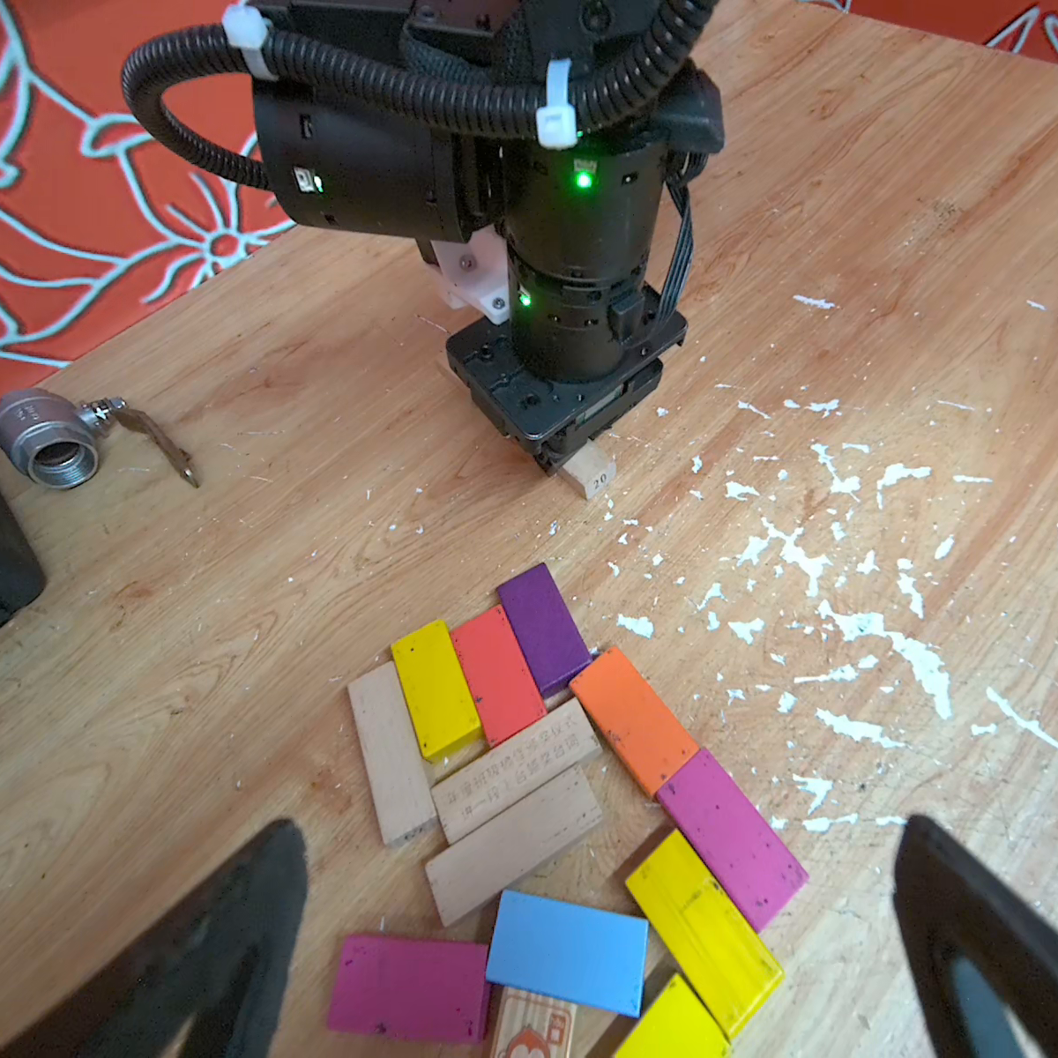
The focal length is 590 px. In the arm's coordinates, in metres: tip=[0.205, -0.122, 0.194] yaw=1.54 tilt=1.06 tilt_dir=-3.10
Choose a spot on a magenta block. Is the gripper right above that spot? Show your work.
Magenta block: pixel (731, 838)
Going straight down, the gripper lands at: (651, 898)
Error right in the image ≈ 0.033 m
Error up in the image ≈ 0.020 m
Image right, in the arm's axes = (cos(yaw), sin(yaw)) = (cos(1.54), sin(1.54)) = (0.031, 1.000)
Image up, in the arm's axes = (-sin(yaw), cos(yaw)) = (-1.000, 0.031)
Move = error right · image right + error up · image up = 0.033 · (0.031, 1.000) + 0.020 · (-1.000, 0.031) = (-0.019, 0.034) m
New position = tip + move = (0.205, -0.122) + (-0.019, 0.034) = (0.186, -0.088) m
Length of the move = √((-0.019)² + 0.034²) = 0.039 m
Lined up (within 0.02 m)? 0.039 ≥ 0.02, so no
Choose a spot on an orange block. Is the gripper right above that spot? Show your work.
Orange block: pixel (629, 718)
Going straight down, the gripper lands at: (651, 898)
Error right in the image ≈ -0.006 m
Error up in the image ≈ 0.067 m
Image right, in the arm's axes = (cos(yaw), sin(yaw)) = (cos(1.54), sin(1.54)) = (0.031, 1.000)
Image up, in the arm's axes = (-sin(yaw), cos(yaw)) = (-1.000, 0.031)
Move = error right · image right + error up · image up = -0.006 · (0.031, 1.000) + 0.067 · (-1.000, 0.031) = (-0.067, -0.004) m
New position = tip + move = (0.205, -0.122) + (-0.067, -0.004) = (0.138, -0.126) m
Length of the move = √((-0.067)² + (-0.004)²) = 0.067 m
Lined up (within 0.02 m)? 0.067 ≥ 0.02, so no
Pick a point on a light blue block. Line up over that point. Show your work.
Light blue block: pixel (568, 954)
Going straight down, the gripper lands at: (651, 898)
Error right in the image ≈ -0.032 m
Error up in the image ≈ -0.017 m
Image right, in the arm's axes = (cos(yaw), sin(yaw)) = (cos(1.54), sin(1.54)) = (0.031, 1.000)
Image up, in the arm's axes = (-sin(yaw), cos(yaw)) = (-1.000, 0.031)
Move = error right · image right + error up · image up = -0.032 · (0.031, 1.000) + (-0.017) · (-1.000, 0.031) = (0.016, -0.033) m
New position = tip + move = (0.205, -0.122) + (0.016, -0.033) = (0.221, -0.155) m
Length of the move = √(0.016² + (-0.033)²) = 0.037 m
Lined up before the move (within 0.02 m)? 0.037 ≥ 0.02, so no
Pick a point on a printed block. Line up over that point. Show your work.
Printed block: pixel (517, 765)
Going straight down, the gripper lands at: (651, 898)
Error right in the image ≈ -0.059 m
Error up in the image ≈ 0.048 m
Image right, in the arm's axes = (cos(yaw), sin(yaw)) = (cos(1.54), sin(1.54)) = (0.031, 1.000)
Image up, in the arm's axes = (-sin(yaw), cos(yaw)) = (-1.000, 0.031)
Move = error right · image right + error up · image up = -0.059 · (0.031, 1.000) + 0.048 · (-1.000, 0.031) = (-0.050, -0.058) m
New position = tip + move = (0.205, -0.122) + (-0.050, -0.058) = (0.155, -0.180) m
Length of the move = √((-0.050)² + (-0.058)²) = 0.077 m
Lined up before the move (within 0.02 m)? 0.077 ≥ 0.02, so no
